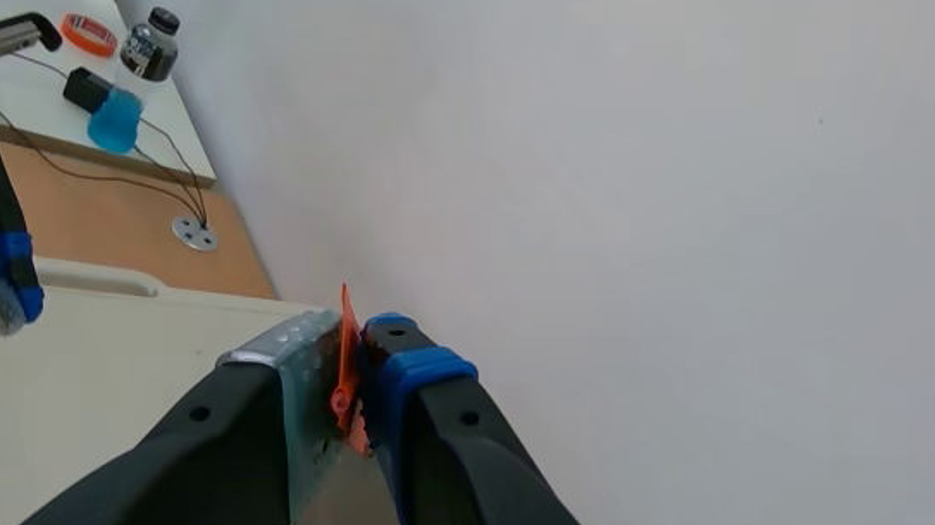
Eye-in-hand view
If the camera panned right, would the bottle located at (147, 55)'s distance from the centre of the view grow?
yes
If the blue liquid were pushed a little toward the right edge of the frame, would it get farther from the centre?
no
